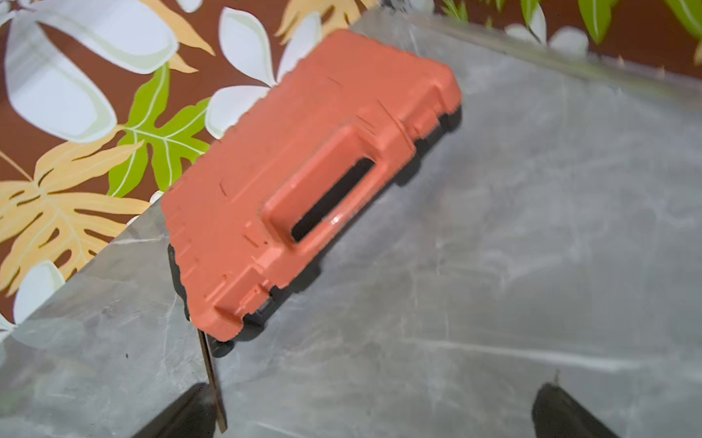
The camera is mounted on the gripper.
| the surface at (513, 23) range from camera | 37.0 cm. |
| the surface at (586, 126) range from camera | 23.2 cm. |
| the surface at (466, 242) range from camera | 23.4 cm. |
| the surface at (447, 136) range from camera | 29.0 cm. |
| the surface at (378, 150) range from camera | 24.5 cm. |
